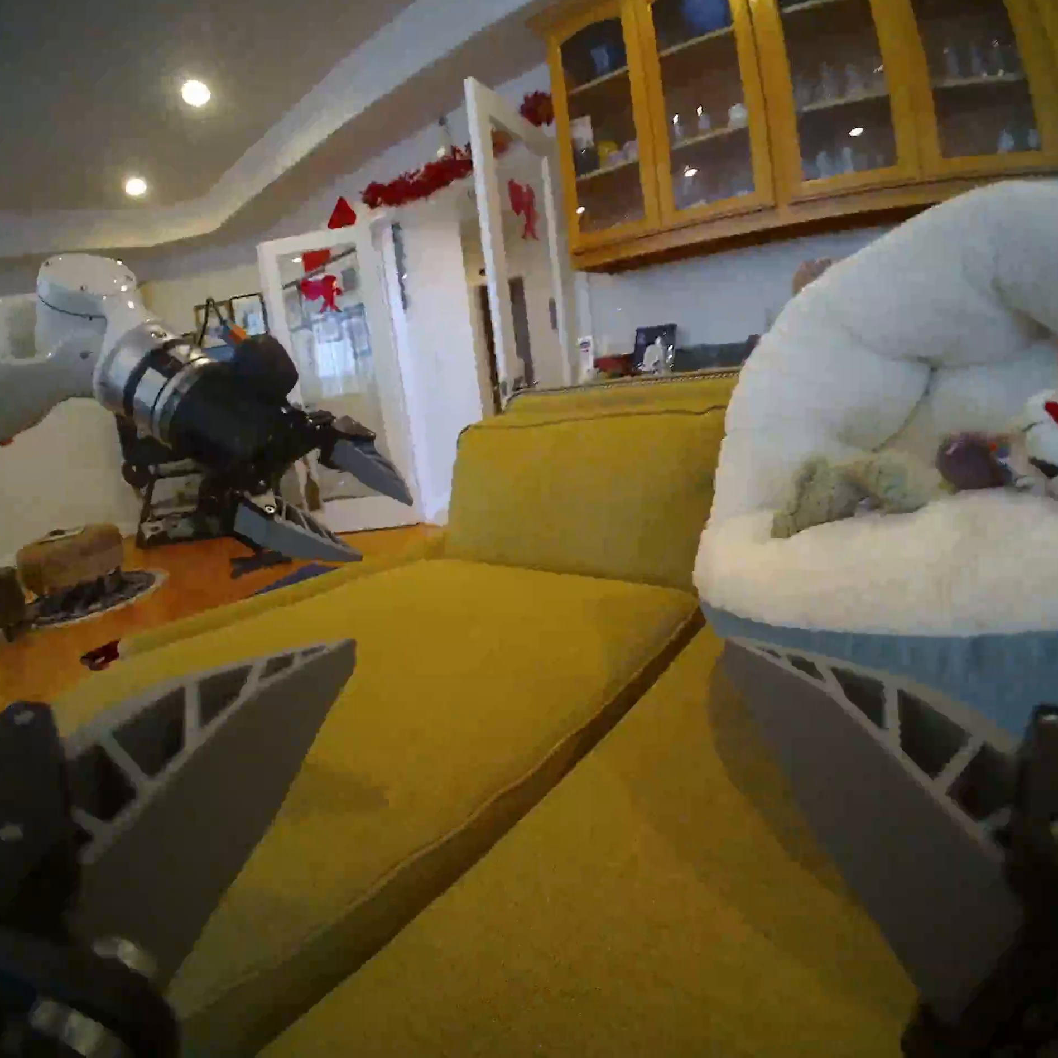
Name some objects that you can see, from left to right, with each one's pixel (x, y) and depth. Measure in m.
- brown ottoman: [59, 560], 2.673 m
- round rug: [120, 588], 3.026 m
- picture frame: [248, 311], 4.504 m
- white door: [325, 292], 3.621 m
- red bow: [325, 288], 3.610 m
- red garland: [421, 183], 2.961 m
- white door: [518, 191], 2.143 m
- red bow: [522, 197], 2.176 m
- yellow couch: [534, 813], 0.373 m
- green plush toy: [823, 490], 0.372 m
- purple plush toy: [966, 461], 0.286 m

